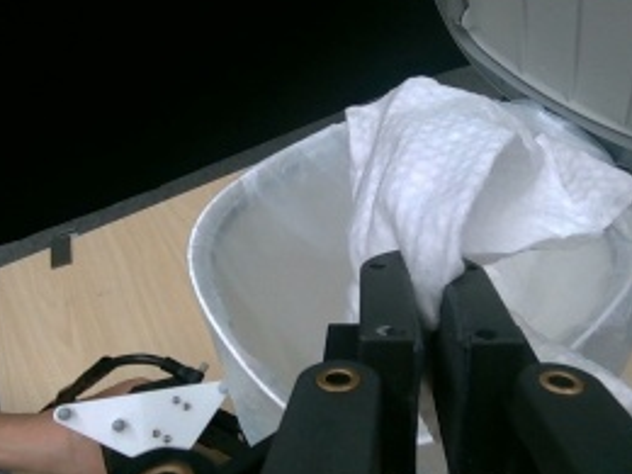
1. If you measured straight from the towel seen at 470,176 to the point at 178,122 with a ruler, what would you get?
137.8 centimetres
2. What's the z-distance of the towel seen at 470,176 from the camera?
10.6 centimetres
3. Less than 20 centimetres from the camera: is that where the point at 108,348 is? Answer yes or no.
no
